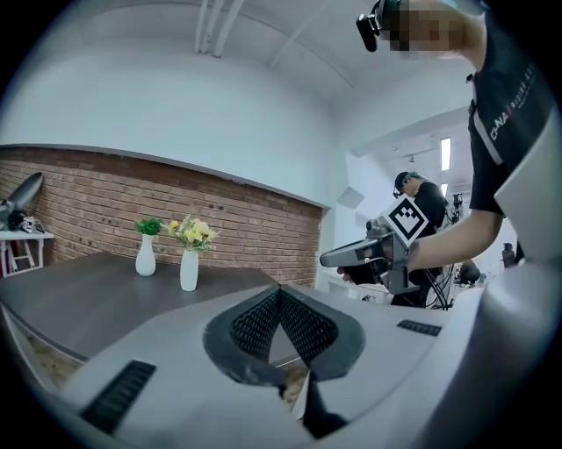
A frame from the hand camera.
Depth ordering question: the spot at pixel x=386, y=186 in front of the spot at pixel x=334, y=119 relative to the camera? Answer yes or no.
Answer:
No.
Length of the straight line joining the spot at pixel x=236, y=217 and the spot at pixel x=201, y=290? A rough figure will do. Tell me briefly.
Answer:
About 61 centimetres.
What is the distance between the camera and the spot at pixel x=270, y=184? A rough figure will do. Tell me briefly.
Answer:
I'd estimate 102 centimetres.
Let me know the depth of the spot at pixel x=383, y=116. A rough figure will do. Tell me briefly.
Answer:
It's 99 centimetres away.
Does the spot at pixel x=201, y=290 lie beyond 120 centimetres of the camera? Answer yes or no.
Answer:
No.
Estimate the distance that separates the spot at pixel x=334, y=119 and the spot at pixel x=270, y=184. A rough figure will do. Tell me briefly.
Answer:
Approximately 162 centimetres.
